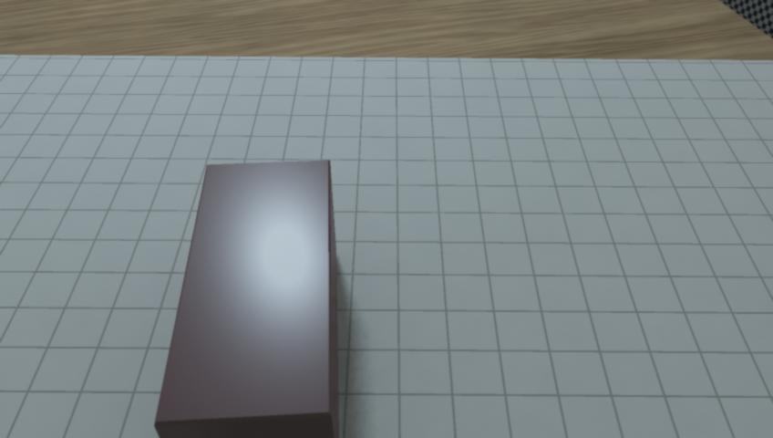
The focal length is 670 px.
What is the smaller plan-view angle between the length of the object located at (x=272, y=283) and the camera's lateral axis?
86 deg.
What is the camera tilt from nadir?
46 deg.
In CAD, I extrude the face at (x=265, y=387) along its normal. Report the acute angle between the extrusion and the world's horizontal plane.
90 deg.
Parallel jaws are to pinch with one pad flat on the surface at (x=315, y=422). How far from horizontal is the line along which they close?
0 deg.
